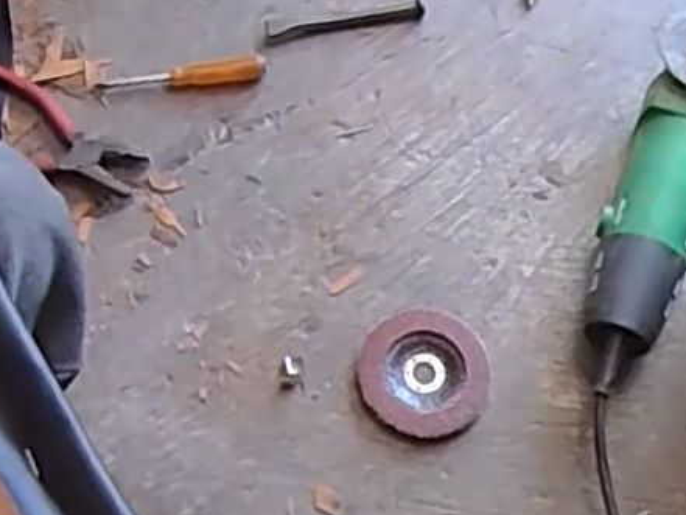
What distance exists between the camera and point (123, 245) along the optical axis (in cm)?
77.9

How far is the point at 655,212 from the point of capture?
28.24 inches

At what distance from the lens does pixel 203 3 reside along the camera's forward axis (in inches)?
34.00

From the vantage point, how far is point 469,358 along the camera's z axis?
734mm

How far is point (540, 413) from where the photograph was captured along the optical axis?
0.726m

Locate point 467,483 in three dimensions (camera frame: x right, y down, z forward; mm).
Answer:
(82, 148, 706)

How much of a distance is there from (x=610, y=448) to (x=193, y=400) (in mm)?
288

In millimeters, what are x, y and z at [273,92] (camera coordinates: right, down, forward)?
(-59, -138, 831)

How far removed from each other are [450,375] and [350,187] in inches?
6.58

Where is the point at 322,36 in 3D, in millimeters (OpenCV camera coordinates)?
(-18, -190, 854)

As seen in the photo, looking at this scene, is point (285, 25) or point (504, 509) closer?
point (504, 509)

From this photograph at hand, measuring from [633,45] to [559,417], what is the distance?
0.322 meters

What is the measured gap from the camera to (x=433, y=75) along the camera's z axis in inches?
33.01

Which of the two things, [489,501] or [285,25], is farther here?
[285,25]

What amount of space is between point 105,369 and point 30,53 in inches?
11.60

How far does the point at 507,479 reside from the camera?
2.318ft

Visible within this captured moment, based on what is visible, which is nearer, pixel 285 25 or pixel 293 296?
pixel 293 296

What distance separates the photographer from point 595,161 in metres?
0.802

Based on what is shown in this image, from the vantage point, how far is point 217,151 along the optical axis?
814 millimetres

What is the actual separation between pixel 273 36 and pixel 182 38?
0.078m

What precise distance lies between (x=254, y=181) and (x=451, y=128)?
0.542ft
